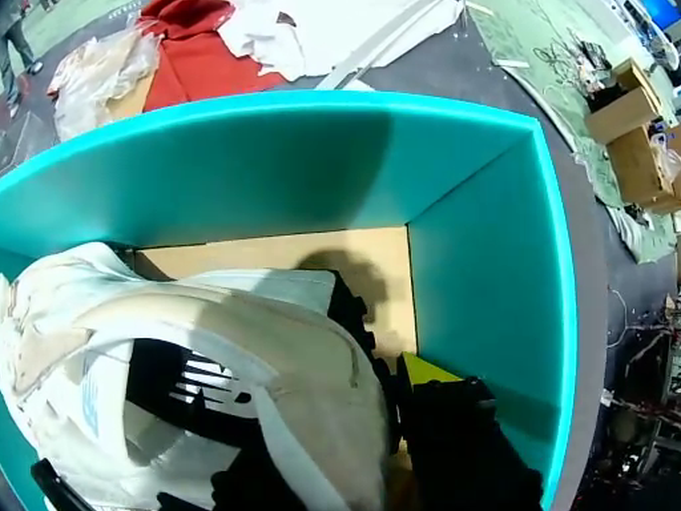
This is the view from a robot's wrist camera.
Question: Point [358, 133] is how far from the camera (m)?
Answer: 0.075 m.

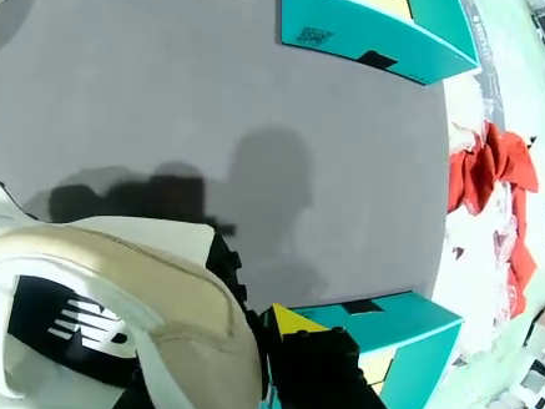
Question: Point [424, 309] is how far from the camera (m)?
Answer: 0.358 m.

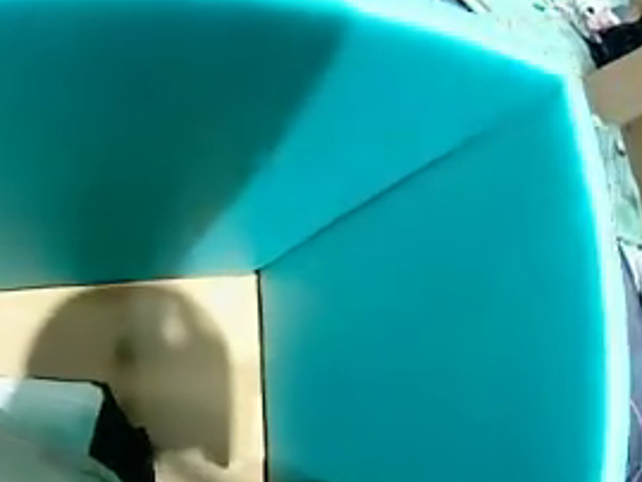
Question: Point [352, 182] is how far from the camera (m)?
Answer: 0.101 m.

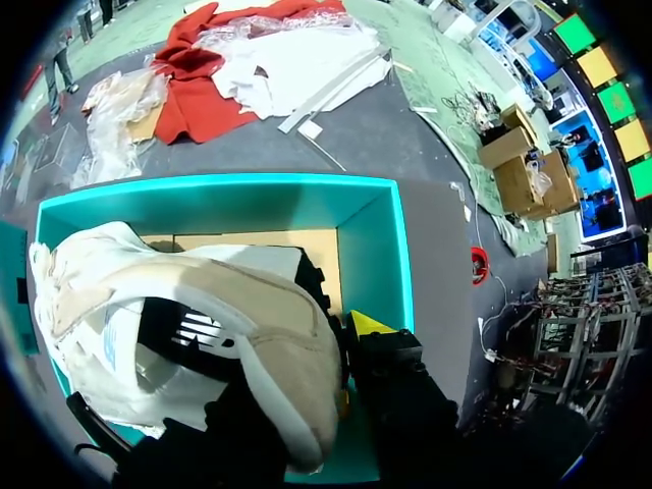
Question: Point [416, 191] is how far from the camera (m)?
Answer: 0.342 m.

